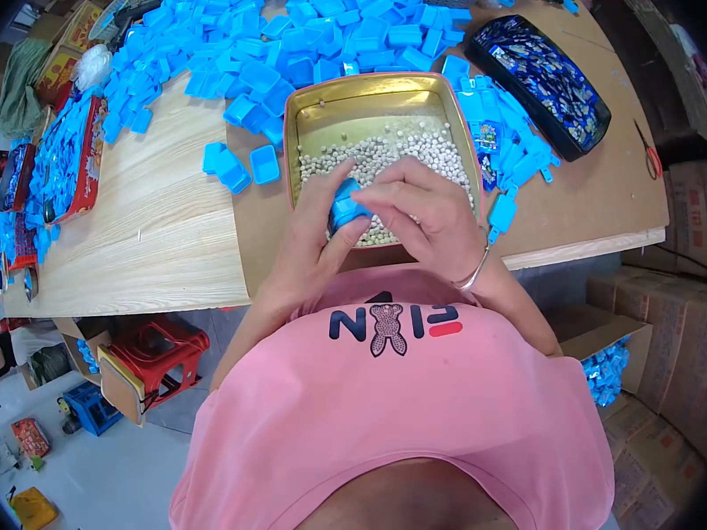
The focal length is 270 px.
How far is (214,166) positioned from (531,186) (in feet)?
1.699

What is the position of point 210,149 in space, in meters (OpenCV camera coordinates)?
(-0.243, -0.199, 0.390)

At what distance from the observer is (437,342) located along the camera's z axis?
0.696 ft

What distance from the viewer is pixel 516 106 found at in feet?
1.071

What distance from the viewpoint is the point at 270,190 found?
1.343ft

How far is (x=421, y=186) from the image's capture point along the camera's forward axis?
0.639 ft

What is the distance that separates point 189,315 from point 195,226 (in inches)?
44.19

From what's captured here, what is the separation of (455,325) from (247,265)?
1.093 feet

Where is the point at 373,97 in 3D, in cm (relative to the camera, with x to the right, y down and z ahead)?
(3.4, -26.6, 37.2)

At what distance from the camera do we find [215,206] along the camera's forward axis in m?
0.425

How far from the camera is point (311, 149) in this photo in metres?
0.384

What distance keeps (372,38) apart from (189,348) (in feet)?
4.253

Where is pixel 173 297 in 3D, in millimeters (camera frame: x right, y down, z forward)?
(-356, 64, 450)

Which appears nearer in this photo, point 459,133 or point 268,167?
point 459,133

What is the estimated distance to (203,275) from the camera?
0.435 metres

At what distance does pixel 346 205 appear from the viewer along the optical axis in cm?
24.3

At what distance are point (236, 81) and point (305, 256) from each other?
348mm

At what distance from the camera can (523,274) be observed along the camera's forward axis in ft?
3.651

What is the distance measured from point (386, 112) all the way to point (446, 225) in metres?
0.282
